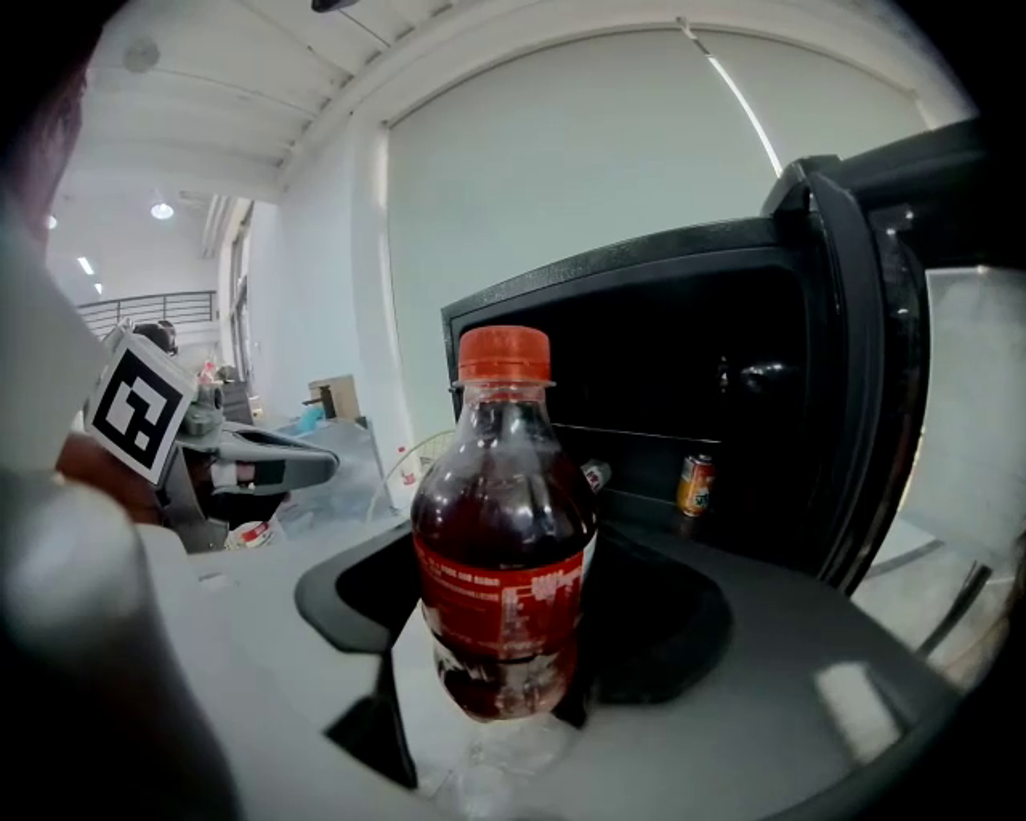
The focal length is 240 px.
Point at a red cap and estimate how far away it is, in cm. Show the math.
Pixel: (497, 351)
Endpoints: (460, 353), (549, 353)
Size in pixels = 549 - 460 = 89 px
Actual size ≈ 2.7 cm
Depth = focal length × actual size / size in pixels = 240 × 2.7 / 89 = 7.3 cm
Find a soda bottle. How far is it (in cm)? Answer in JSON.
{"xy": [504, 512], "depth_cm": 5.6}
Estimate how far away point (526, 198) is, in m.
0.738
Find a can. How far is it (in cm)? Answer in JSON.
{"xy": [696, 477], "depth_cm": 34.0}
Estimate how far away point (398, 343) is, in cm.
116.6
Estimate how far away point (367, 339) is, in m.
1.070
